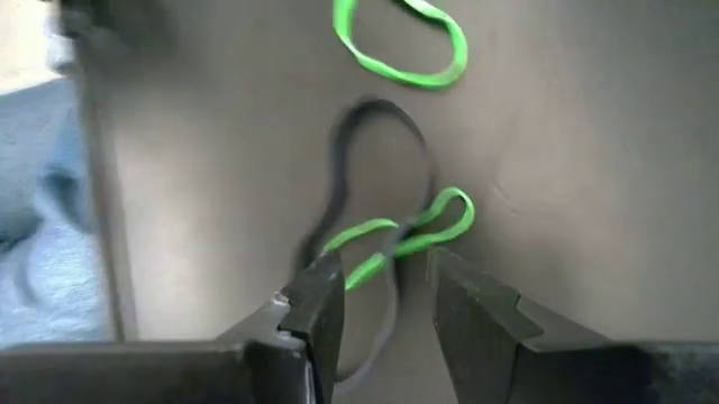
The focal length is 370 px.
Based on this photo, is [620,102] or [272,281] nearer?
[620,102]

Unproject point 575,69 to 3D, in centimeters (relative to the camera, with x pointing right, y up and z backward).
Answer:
(9.6, 5.8, -15.8)

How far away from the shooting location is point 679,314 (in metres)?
0.145

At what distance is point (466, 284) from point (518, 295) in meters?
0.010

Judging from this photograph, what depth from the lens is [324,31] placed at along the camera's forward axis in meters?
0.189

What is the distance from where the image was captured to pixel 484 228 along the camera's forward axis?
166mm

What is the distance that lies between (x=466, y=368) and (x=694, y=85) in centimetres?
15.7

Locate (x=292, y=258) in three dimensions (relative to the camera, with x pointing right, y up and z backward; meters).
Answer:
(-0.033, -0.029, -0.191)

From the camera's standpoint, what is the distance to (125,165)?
224 millimetres

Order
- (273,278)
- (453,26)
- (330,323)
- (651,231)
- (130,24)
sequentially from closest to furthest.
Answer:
(330,323) < (651,231) < (453,26) < (273,278) < (130,24)

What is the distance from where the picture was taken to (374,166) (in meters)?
0.181

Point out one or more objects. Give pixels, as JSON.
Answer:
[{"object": "black band", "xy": [376, 168]}, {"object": "green band", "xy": [403, 246]}]

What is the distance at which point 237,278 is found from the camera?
200 mm

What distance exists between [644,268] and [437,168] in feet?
0.309

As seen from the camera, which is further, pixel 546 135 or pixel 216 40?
pixel 216 40

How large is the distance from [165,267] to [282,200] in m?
0.085

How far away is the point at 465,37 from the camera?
0.171m

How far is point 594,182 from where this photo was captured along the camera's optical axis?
155mm
